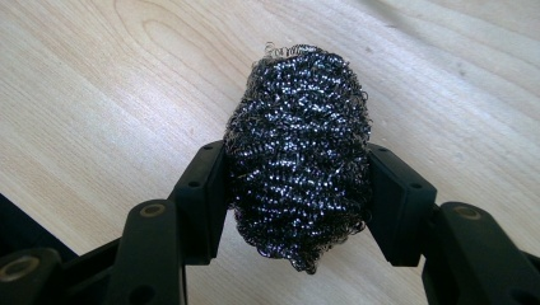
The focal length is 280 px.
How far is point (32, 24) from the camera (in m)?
0.16
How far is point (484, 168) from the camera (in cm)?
14.0
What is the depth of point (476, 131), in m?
0.14
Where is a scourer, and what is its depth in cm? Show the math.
Location: (298, 126)
Endpoints: (297, 46), (297, 270)
Size in pixels = 270 - 46 = 224 px
Real size ≈ 6.3 cm
Depth = focal length × real size / size in pixels = 280 × 6.3 / 224 = 7.9 cm
